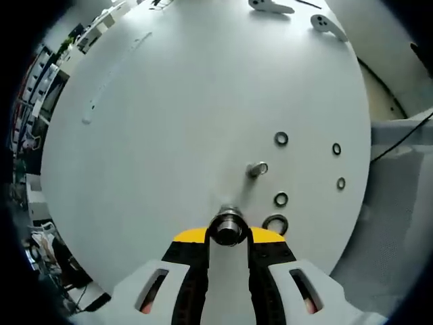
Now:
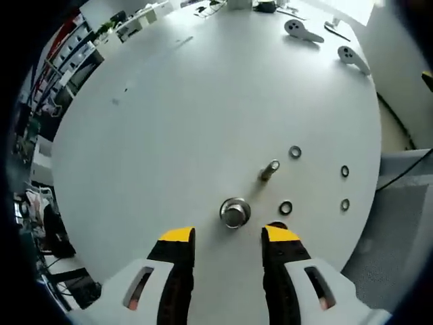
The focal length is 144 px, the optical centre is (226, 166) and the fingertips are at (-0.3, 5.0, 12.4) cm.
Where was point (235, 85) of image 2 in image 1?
[205, 76]
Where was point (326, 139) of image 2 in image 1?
[312, 118]
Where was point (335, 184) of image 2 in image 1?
[328, 164]
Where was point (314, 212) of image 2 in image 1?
[310, 198]
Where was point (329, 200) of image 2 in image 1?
[324, 181]
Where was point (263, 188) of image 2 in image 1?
[254, 184]
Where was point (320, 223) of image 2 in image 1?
[318, 207]
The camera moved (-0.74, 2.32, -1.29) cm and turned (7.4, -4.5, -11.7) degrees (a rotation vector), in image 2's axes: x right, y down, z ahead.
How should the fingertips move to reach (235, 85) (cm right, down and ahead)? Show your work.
Match in image 1: (205, 76)
Lens distortion: too large to triangulate
Depth ≈ 22.7 cm
Right of the camera ≈ 1.6 cm
Down from the camera ≈ -14.3 cm
Offset = (right, down, depth) − fingertips = (1.6, -14.3, 22.7) − (-0.3, 5.0, 12.4) = (1.9, -19.3, 10.3) cm
Between the fingers? no
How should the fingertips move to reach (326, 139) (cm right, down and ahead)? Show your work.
Match in image 1: (312, 118)
Lens distortion: significant, but it mostly cancels in the depth
Corrected for the turn = (312, 118) rotated by (-7.4, 4.5, 11.7) degrees = (332, 156)
Parallax in y = 156 − 139 = 17 px
Pixels from centre = 156 − 166 = -10 px
Depth = (focal length × move down − pixels from centre × move ahead) / parallax = (144 × 2.32 − (-10) × (-1.29)) / 17 = (334.08 − 12.9) / 17 = 321.18 / 17 = 18.9 cm
Right of the camera ≈ 16.2 cm
Down from the camera ≈ -4.4 cm
Offset = (right, down, depth) − fingertips = (16.2, -4.4, 18.9) − (-0.3, 5.0, 12.4) = (16.5, -9.4, 6.5) cm
Between the fingers? no
